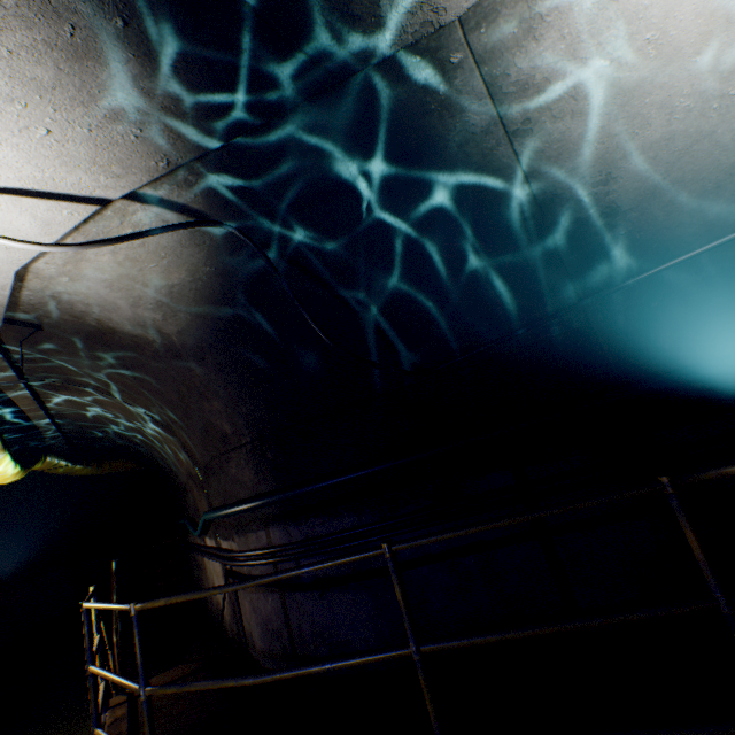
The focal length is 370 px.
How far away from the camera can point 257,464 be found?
385 cm

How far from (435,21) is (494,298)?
186 cm

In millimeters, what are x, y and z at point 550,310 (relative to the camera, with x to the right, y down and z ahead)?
(1529, -475, 3068)

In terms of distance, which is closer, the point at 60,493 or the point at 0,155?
the point at 0,155

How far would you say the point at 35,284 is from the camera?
304cm

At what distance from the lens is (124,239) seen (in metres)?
2.37

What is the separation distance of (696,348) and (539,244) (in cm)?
137

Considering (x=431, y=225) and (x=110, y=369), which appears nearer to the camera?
(x=431, y=225)

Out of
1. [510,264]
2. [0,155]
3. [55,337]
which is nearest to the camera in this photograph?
[0,155]

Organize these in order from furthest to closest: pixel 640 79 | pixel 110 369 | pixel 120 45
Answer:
1. pixel 110 369
2. pixel 640 79
3. pixel 120 45

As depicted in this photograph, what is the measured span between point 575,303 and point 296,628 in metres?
3.86

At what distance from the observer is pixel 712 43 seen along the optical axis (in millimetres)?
2125

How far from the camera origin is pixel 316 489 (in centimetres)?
344

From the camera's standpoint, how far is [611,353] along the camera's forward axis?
2967 mm

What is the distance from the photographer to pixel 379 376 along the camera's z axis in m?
3.43

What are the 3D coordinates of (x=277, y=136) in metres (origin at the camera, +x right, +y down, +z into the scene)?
(-0.58, -1.50, 2.38)

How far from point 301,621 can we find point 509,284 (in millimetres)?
3647

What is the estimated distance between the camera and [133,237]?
2.40m

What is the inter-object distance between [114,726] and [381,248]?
5173mm

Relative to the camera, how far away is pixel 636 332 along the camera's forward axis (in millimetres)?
2875

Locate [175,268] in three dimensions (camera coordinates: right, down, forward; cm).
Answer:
(-158, -82, 303)

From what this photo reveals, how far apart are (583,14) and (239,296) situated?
9.65ft

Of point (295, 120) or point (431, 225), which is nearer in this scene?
point (295, 120)
